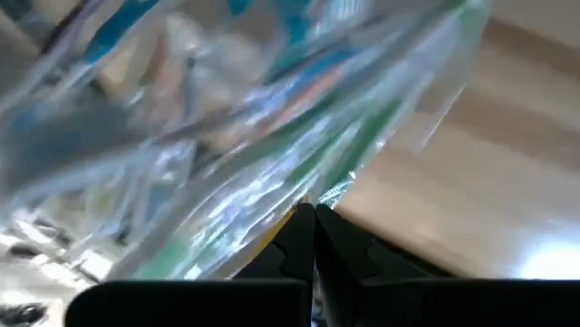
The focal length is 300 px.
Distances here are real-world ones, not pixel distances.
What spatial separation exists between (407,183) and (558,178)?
0.14 m

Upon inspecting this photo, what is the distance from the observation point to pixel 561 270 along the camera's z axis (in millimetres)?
337

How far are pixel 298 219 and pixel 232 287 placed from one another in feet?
0.17

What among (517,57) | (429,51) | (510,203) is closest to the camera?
(517,57)

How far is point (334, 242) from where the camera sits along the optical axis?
2.97 inches

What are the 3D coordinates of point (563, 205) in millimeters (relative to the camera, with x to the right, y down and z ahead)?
(232, 36, 246)

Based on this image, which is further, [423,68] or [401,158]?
[401,158]

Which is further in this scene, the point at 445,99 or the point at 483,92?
the point at 445,99

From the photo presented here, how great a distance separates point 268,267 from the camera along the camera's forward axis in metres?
0.06

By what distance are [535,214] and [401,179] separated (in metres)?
0.13

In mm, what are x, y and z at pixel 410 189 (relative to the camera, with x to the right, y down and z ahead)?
(143, 30, 349)

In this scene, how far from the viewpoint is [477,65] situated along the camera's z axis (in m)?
0.18

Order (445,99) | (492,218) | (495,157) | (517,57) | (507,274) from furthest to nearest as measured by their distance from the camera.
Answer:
(507,274), (492,218), (495,157), (445,99), (517,57)

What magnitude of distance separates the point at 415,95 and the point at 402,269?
194mm

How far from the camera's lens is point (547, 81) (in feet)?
0.55

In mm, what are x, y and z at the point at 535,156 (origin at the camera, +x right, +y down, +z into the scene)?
(183, -5, 216)

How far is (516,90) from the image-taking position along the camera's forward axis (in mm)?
180

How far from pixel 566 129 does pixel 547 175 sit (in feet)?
0.18

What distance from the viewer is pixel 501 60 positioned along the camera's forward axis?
0.17m

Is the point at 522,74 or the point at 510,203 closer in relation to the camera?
the point at 522,74

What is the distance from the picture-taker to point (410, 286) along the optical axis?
1.67 inches

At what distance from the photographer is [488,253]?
1.279 ft

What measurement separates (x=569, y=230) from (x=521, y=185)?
77mm
